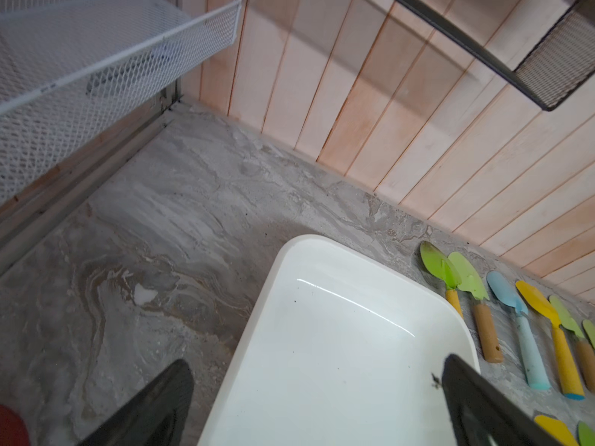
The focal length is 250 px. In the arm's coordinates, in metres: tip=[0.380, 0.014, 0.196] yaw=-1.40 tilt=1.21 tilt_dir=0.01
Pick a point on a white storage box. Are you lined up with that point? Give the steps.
White storage box: pixel (334, 346)
Where the gripper would land if lowered straight down: (238, 419)
Offset right in the picture ≈ 0.095 m
Offset up in the picture ≈ 0.066 m
Picture right, in the arm's axes = (cos(yaw), sin(yaw)) = (cos(-1.40), sin(-1.40)) = (0.170, -0.985)
Picture up, in the arm's axes = (-sin(yaw), cos(yaw)) = (0.985, 0.170)
Move = offset right * picture right + offset up * picture up = 0.095 * (0.170, -0.985) + 0.066 * (0.985, 0.170) = (0.081, -0.082) m
Goal = tip + move = (0.380, 0.014) + (0.081, -0.082) = (0.461, -0.068) m
Length of the move = sqrt(0.081^2 + (-0.082)^2) = 0.115 m
Lined up (within 0.02 m)? 0.115 >= 0.02, so no
